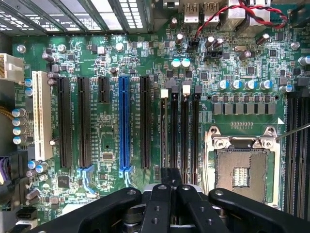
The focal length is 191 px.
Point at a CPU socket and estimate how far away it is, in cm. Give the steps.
Location: (241, 164)
Endpoints: (203, 163), (280, 166)
Span in pixels = √((280 - 203)² + (166 - 163)²) = 77 px
True span ≈ 7.7 cm
Depth = focal length · true span / span in pixels = 191 · 7.7 / 77 = 19.1 cm
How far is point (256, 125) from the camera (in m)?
0.19
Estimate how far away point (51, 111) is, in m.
0.19
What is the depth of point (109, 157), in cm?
19.5
